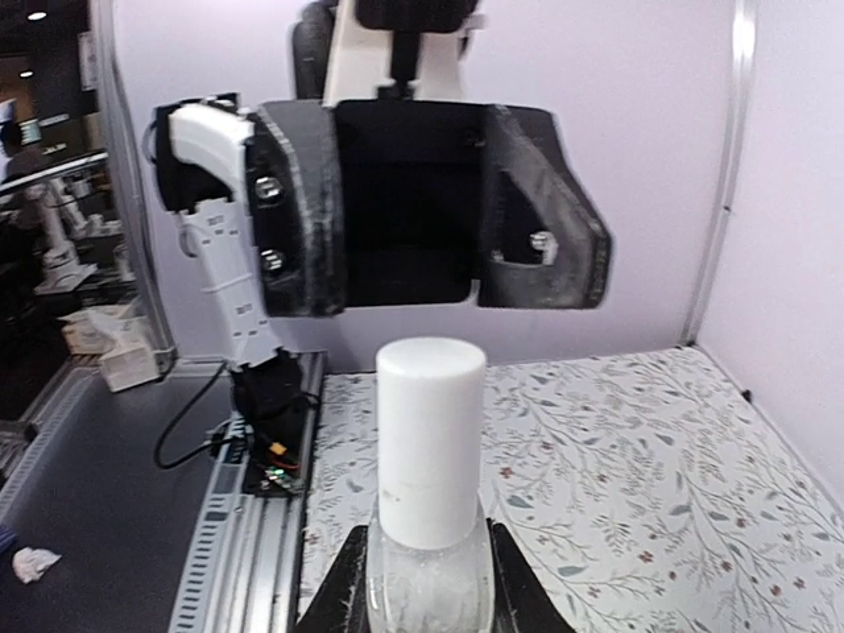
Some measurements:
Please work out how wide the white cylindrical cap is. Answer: 14 mm
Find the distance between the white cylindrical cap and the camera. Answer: 55 mm
